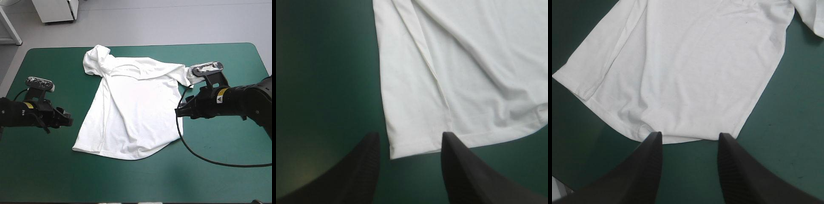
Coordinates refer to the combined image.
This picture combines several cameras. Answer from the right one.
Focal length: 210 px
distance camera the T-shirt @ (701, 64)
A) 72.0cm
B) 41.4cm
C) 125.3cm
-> B) 41.4cm
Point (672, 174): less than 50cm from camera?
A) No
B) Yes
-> B) Yes
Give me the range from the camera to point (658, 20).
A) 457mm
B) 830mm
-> A) 457mm
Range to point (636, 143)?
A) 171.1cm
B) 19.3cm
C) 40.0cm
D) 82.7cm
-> C) 40.0cm
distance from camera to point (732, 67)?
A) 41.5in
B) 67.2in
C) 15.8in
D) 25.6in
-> C) 15.8in
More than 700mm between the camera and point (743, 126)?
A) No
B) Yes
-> A) No
